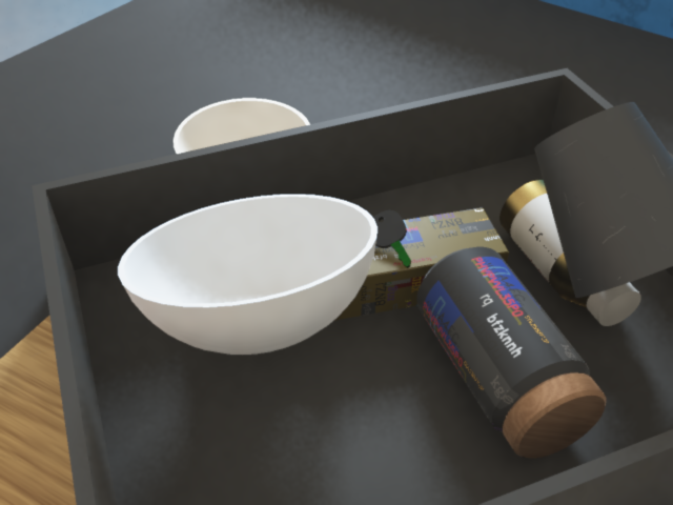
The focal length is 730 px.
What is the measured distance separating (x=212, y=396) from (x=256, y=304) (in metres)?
0.125

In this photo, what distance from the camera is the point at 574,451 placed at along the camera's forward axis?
1.329ft

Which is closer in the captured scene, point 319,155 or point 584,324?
point 584,324

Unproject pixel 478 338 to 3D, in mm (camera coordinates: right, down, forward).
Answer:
(78, 47, 398)

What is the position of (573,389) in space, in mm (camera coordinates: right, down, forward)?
(119, 69, 365)

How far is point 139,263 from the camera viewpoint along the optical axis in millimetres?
405

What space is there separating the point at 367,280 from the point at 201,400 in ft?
0.407

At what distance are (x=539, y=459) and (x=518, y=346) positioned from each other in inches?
2.71

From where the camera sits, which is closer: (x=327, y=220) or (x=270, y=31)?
(x=327, y=220)

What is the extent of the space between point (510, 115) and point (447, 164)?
2.41 inches

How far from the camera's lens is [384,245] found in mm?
464

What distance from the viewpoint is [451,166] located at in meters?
0.580

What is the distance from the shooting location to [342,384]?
0.438m

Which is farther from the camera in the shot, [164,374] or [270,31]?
[270,31]

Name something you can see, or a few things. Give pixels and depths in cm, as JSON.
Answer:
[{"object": "bowl", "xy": [249, 268], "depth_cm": 45.0}, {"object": "key", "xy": [391, 234], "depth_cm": 46.6}, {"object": "cup", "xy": [610, 198], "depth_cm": 38.0}, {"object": "jar", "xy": [509, 352], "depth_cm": 38.4}]

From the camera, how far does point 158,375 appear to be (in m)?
0.444

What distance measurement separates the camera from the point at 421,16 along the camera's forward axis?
797 millimetres

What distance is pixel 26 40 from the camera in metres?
2.234
